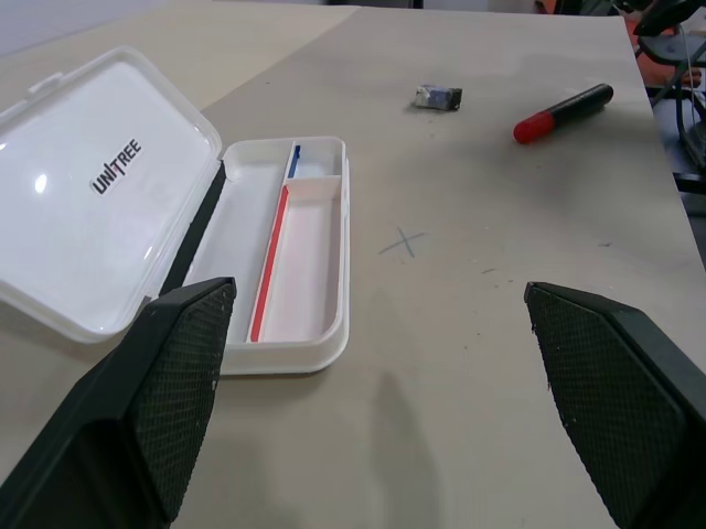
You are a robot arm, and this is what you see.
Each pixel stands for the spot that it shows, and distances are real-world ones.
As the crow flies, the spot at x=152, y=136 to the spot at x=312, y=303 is 12.4 cm.
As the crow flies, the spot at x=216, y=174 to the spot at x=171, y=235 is 7.2 cm.
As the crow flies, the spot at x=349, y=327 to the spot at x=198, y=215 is 11.3 cm.
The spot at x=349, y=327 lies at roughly 20.2 cm from the camera.
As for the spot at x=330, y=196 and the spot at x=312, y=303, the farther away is the spot at x=330, y=196.
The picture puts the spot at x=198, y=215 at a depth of 24.7 cm.
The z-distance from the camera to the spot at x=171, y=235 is 21.7 cm.
